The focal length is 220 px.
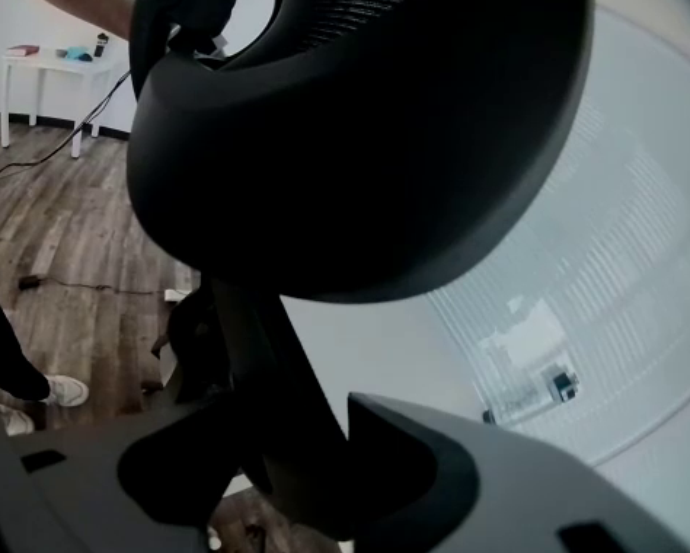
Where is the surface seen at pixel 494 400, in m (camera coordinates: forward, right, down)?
(0.518, 0.428, 0.334)

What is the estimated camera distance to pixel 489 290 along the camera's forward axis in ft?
1.94

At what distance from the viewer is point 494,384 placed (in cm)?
53.2

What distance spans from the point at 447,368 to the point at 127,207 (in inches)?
76.92

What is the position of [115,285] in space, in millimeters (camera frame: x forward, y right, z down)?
(750, -1140, 30)

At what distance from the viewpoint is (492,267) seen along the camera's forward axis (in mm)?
595

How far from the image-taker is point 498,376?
53.1cm

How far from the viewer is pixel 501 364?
534 mm

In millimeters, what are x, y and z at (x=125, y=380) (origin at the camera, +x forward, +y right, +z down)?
(572, -881, 425)

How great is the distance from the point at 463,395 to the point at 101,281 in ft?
5.13

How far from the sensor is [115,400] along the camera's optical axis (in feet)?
1.62

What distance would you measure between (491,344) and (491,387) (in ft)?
0.40

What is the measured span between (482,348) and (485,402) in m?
0.15

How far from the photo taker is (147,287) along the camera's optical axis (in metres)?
0.89

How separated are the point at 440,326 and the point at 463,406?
244mm

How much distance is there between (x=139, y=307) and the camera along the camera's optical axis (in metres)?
0.80

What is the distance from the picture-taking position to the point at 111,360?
567 millimetres
